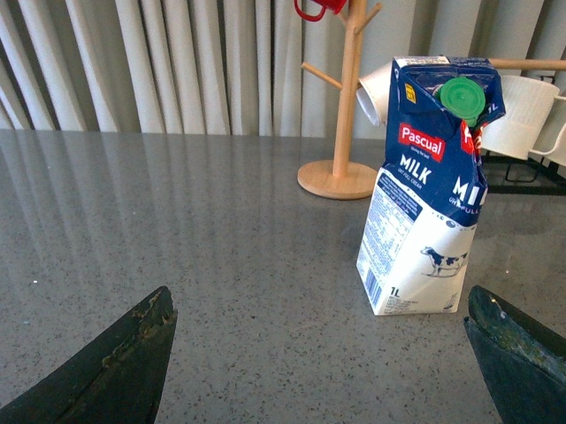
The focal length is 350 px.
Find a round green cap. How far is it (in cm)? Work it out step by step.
Pixel: (462, 96)
Endpoints: (445, 83), (481, 111)
Size in pixels = √((481 - 445)² + (111 - 83)²) = 46 px
Actual size ≈ 3.0 cm
Depth = focal length · actual size / size in pixels = 350 · 3.0 / 46 = 22.8 cm
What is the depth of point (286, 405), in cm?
22.9
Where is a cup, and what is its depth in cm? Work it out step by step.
Pixel: (511, 136)
Endpoints: (514, 158), (535, 79)
Size in pixels = √((535 - 514)² + (158 - 79)²) = 82 px
Actual size ≈ 9.9 cm
Depth = focal length · actual size / size in pixels = 350 · 9.9 / 82 = 42.3 cm
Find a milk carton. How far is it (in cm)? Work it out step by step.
Pixel: (431, 185)
Endpoints: (408, 312), (453, 58)
Size in pixels = √((453 - 408)² + (312 - 58)²) = 258 px
Actual size ≈ 19.9 cm
Depth = focal length · actual size / size in pixels = 350 · 19.9 / 258 = 27.0 cm
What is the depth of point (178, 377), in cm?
24.5
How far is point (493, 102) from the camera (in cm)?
23.0
